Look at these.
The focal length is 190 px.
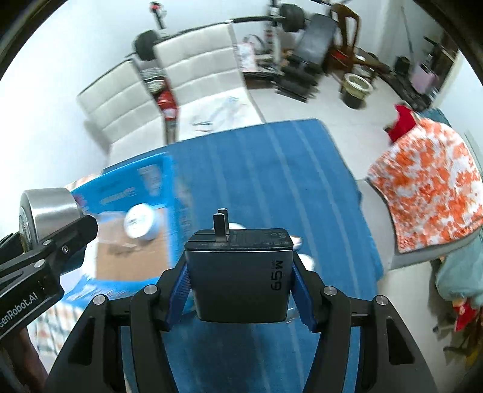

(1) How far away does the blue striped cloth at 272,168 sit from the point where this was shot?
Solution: 37.0 centimeters
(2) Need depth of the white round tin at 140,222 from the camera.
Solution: 31.8 centimeters
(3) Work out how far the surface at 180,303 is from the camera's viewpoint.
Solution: 7.8 centimeters
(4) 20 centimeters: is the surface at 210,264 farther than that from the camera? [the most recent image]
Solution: no
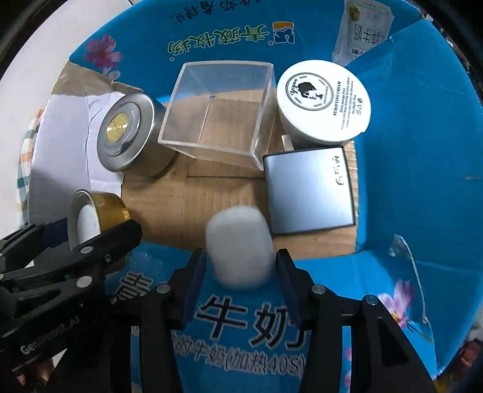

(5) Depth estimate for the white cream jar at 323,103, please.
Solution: 8.7 centimeters
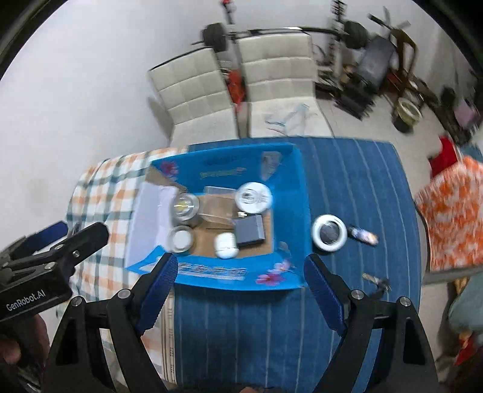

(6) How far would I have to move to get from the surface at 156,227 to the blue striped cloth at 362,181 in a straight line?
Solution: 50.7 centimeters
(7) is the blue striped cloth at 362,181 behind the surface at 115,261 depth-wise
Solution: no
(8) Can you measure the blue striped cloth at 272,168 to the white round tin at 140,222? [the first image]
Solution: 27.9 centimeters
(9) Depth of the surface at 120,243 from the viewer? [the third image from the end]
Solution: 32.3 centimeters
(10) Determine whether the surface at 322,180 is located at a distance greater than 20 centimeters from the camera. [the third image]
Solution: yes
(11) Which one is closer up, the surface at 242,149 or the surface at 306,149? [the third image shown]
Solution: the surface at 242,149
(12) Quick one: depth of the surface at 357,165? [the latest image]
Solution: 39.6 centimeters
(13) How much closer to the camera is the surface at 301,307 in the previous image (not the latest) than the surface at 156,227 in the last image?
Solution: 34.2 centimeters
